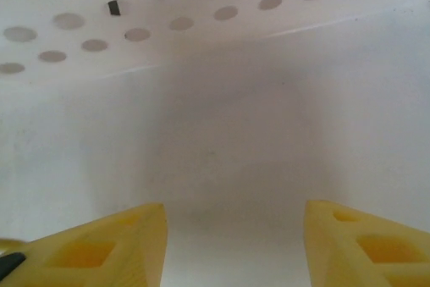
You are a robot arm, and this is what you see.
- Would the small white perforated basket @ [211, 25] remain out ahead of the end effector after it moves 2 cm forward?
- yes
